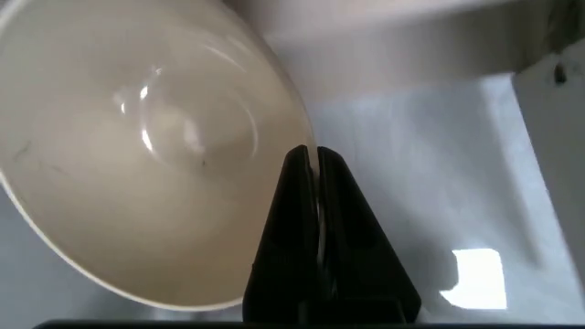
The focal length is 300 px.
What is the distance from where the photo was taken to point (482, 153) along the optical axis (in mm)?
575

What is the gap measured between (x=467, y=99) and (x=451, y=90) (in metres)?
0.035

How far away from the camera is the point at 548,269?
54.6 cm

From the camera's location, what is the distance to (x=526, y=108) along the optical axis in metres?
0.466

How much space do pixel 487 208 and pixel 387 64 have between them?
339mm

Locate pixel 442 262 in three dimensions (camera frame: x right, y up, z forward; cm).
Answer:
(30.7, -20.1, 60.1)

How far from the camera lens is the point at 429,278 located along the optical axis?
610 millimetres

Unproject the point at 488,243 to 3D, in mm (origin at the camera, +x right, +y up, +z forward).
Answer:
(383, -155, 574)

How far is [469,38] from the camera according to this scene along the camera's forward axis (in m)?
0.520

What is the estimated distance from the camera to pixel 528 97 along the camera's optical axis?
1.488 ft

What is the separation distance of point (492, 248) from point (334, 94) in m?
0.431

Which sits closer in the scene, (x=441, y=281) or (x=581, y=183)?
(x=581, y=183)

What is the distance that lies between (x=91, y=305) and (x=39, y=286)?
0.124 metres

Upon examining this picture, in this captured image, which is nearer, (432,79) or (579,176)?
(579,176)

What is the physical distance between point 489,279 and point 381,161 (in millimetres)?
305

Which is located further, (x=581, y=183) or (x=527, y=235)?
(x=527, y=235)

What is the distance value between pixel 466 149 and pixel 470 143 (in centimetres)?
1.4

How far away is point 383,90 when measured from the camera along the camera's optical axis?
59.1 centimetres

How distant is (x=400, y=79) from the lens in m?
0.572

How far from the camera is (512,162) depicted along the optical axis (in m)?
0.560

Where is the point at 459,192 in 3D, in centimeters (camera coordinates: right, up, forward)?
(33.3, -5.8, 58.8)
